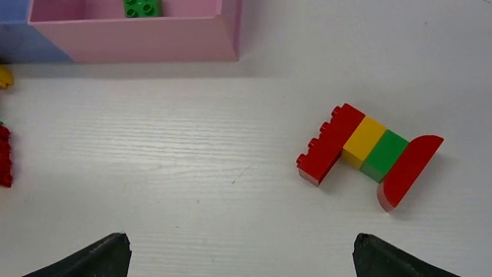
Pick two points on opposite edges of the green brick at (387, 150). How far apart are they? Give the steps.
True span ≈ 3.8 cm
Opposite edges: (369, 177), (398, 135)
Span in the image = √((398 - 369)² + (177 - 135)²) = 51 px
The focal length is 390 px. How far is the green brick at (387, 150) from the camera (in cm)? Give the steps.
Depth = focal length · true span / span in the image = 390 · 3.8 / 51 = 29.1 cm
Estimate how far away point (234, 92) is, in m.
0.353
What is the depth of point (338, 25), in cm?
34.6
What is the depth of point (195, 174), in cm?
34.5
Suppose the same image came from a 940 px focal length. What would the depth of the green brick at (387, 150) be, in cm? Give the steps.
Depth = focal length · true span / span in the image = 940 · 3.8 / 51 = 70.0 cm
